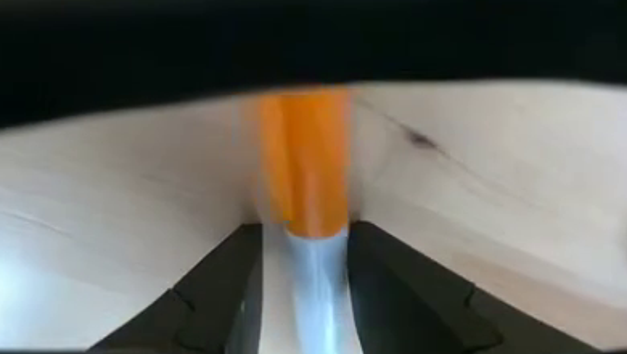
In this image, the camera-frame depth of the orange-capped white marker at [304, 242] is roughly 9.8 centimeters.
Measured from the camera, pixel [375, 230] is 10.1 centimeters away.
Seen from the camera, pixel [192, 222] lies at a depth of 9.2 centimeters.
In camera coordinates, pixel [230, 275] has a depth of 7.9 centimeters.
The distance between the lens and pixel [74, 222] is 8.6 centimeters.
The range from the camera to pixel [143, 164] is 8.5 centimeters.
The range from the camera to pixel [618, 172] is 10.2 centimeters.
